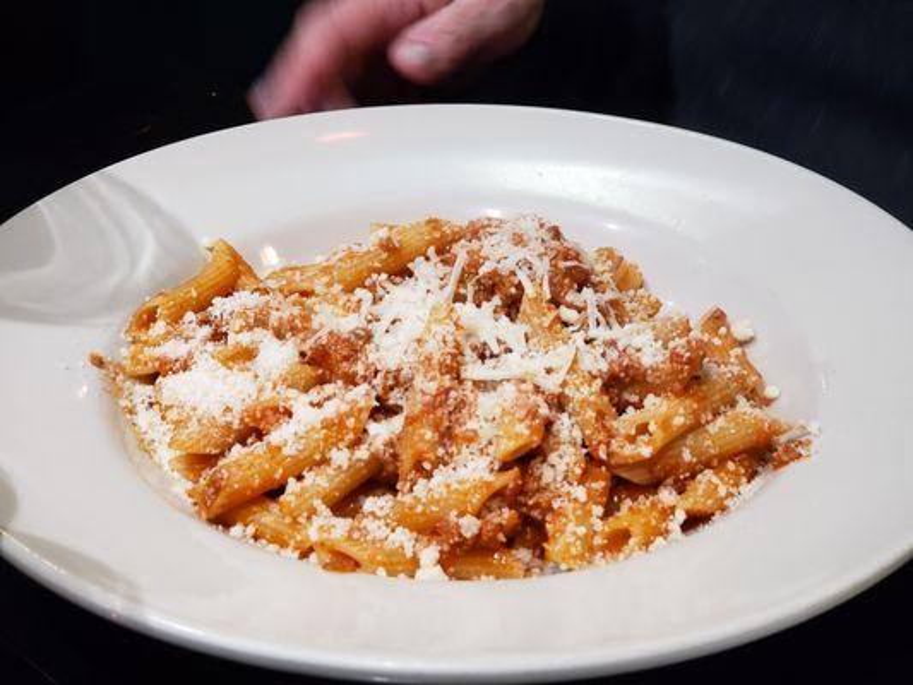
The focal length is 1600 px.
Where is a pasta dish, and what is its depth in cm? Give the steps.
Position in the image: (447, 401)
Opposite edges: (93, 360), (807, 432)
Size in pixels = sqrt((807 - 93)**2 + (432 - 360)**2) = 718 px
True size ~ 20.0 cm
Depth = focal length * true size / size in pixels = 1600 * 20.0 / 718 = 44.6 cm
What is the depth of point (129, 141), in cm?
58.6
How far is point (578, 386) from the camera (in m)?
0.44
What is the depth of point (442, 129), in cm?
57.2
